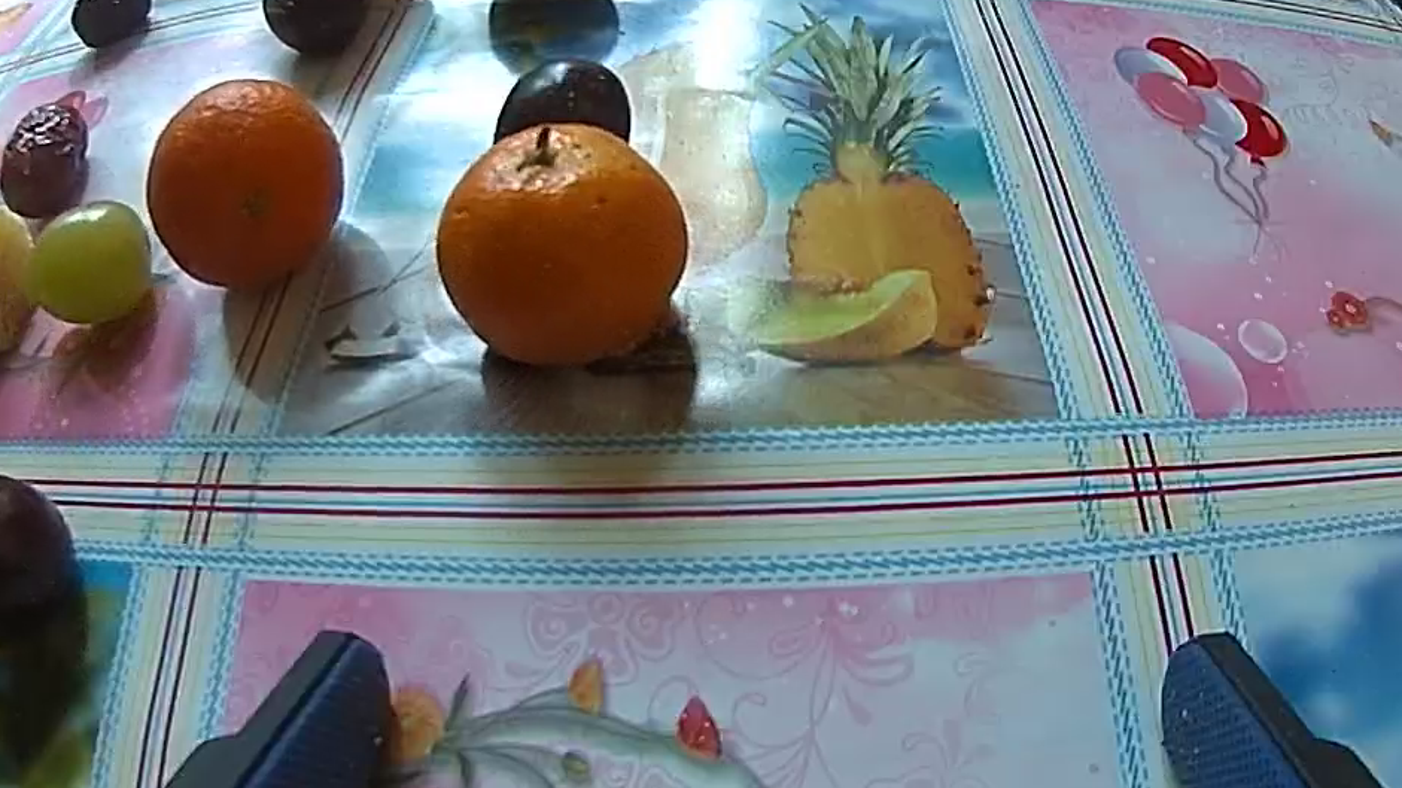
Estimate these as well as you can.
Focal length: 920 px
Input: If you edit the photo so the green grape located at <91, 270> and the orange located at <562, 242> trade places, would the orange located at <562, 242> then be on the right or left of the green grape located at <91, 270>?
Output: Left.
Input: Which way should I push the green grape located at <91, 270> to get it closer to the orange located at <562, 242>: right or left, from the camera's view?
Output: Right.
